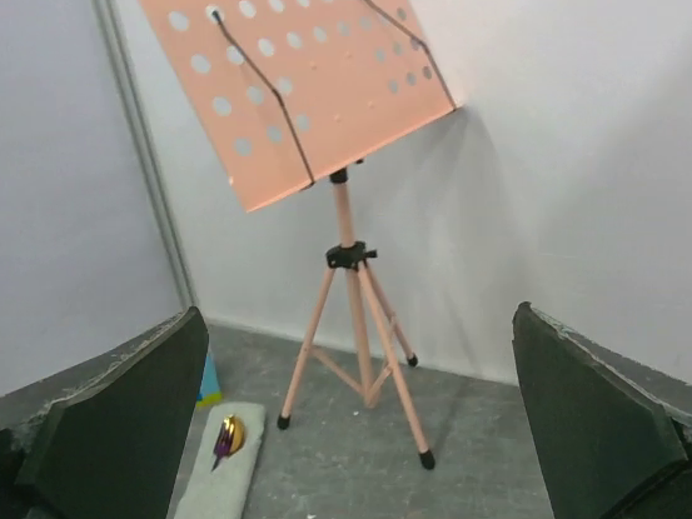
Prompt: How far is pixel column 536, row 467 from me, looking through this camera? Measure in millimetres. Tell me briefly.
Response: Depth: 740 mm.

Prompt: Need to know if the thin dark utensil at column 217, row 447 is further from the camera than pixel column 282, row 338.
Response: No.

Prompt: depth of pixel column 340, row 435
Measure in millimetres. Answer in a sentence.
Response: The camera is 849 mm from pixel column 340, row 435.

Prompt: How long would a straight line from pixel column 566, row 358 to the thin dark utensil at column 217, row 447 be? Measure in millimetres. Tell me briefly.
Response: approx 811 mm

